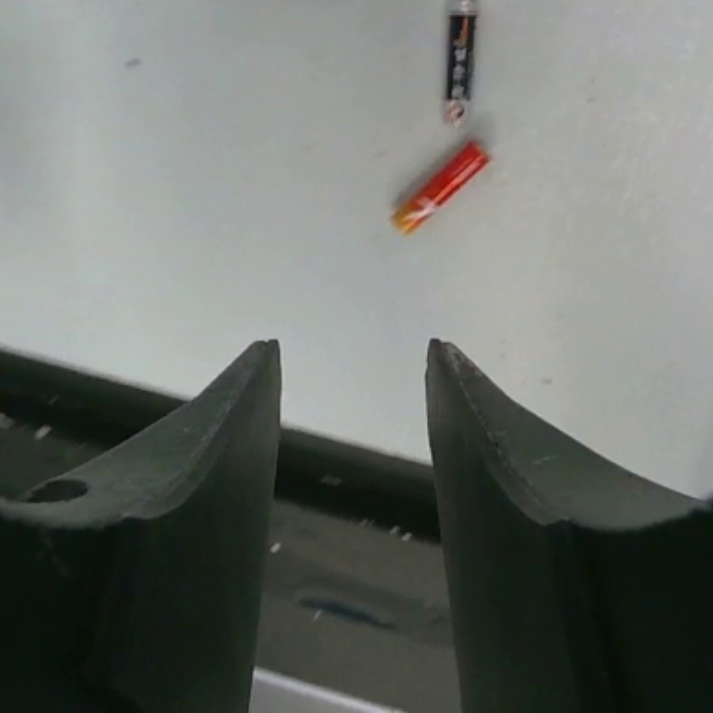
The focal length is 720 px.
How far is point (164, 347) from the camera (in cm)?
32.7
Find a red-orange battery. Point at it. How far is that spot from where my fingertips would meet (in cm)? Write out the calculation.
Where the fingertips would meet: pixel (352, 357), depth ~ 14.9 cm
Red-orange battery: pixel (470, 159), depth ~ 25.5 cm
Ahead = object depth - fingertip depth = 25.5 - 14.9 = 10.6 cm
Right of the fingertips ~ 4.1 cm
Down from the fingertips ~ -5.8 cm
Distance = sqrt(ahead**2 + right**2 + down**2) = sqrt(10.6**2 + 4.1**2 + (-5.8)**2) = 12.8 cm
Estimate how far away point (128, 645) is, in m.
0.06
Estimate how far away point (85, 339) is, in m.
0.33
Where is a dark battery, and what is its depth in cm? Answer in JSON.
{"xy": [463, 11], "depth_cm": 24.4}
